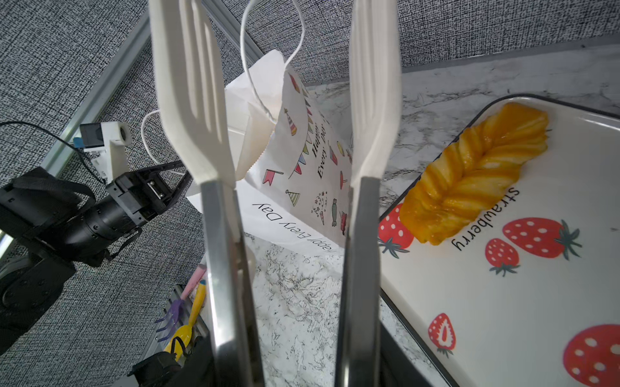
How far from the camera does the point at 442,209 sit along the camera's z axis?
1.021 feet

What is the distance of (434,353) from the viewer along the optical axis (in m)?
0.272

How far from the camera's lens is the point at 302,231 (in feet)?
0.995

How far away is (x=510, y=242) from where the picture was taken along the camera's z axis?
0.279m

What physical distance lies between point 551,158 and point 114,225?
59.9cm

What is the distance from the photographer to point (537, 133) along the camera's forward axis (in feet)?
0.932

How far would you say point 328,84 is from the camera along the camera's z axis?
2.181ft

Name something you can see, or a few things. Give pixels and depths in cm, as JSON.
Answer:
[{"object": "yellow scoop", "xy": [187, 331], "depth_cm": 55.6}, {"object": "purple toy fork", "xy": [174, 311], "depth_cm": 62.8}]

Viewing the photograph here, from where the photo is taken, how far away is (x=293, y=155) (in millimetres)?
253

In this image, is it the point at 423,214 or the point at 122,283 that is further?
the point at 122,283

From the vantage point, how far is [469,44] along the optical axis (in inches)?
16.82

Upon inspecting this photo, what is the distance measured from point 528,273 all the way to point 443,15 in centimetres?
43.0

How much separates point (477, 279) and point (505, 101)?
25.9 centimetres

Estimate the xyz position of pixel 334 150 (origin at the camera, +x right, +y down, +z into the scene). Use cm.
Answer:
(5.5, -5.6, 36.0)

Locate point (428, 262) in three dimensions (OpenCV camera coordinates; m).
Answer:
(0.190, 0.107, 0.322)

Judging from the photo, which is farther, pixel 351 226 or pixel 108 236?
pixel 108 236

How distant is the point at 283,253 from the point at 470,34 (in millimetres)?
560

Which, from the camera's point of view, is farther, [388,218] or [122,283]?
[122,283]
